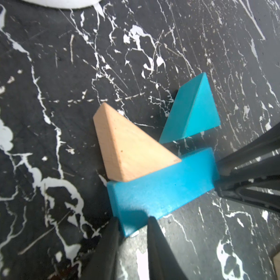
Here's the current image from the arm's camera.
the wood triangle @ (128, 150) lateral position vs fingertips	Left 0.3 cm
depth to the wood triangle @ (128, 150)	8.6 cm
